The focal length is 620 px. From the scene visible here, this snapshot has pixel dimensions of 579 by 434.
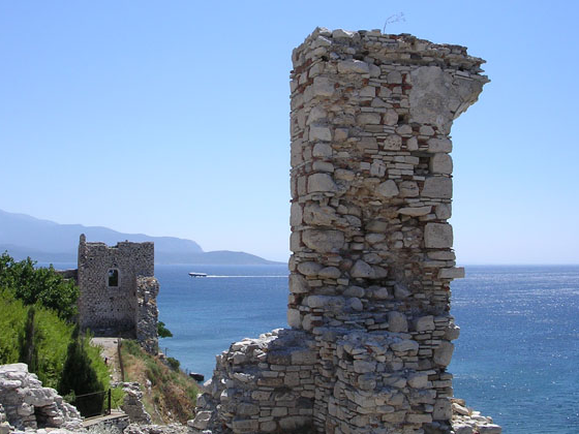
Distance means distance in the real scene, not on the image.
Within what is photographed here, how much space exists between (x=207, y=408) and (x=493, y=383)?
31267 millimetres

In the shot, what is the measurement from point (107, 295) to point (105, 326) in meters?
1.70

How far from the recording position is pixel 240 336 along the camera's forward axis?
5673cm

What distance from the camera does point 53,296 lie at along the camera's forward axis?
24965 millimetres

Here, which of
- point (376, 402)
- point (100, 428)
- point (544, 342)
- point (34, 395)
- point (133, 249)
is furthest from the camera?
point (544, 342)

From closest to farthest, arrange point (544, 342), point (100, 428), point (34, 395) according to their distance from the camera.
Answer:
point (34, 395) → point (100, 428) → point (544, 342)

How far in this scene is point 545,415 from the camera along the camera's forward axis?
92.9 feet

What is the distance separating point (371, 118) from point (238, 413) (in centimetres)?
390

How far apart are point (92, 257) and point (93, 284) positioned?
57.0 inches

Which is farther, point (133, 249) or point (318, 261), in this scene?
point (133, 249)

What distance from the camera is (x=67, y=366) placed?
14.5 meters

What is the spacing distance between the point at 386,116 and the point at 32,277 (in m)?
21.1

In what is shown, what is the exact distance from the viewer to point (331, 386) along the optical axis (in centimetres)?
723

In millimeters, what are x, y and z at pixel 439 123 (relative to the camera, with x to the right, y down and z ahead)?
(1922, -1197, 8032)

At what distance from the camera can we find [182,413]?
83.8ft

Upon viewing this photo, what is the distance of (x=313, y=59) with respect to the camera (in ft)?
25.6

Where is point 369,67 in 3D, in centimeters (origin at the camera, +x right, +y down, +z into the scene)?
(99, -185, 775)

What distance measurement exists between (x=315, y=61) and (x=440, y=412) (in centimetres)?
444

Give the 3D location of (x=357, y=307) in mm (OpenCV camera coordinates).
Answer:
(825, 1104, 7617)

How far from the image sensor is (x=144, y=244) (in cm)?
3359

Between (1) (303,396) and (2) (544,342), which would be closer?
(1) (303,396)

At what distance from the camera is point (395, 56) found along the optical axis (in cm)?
795
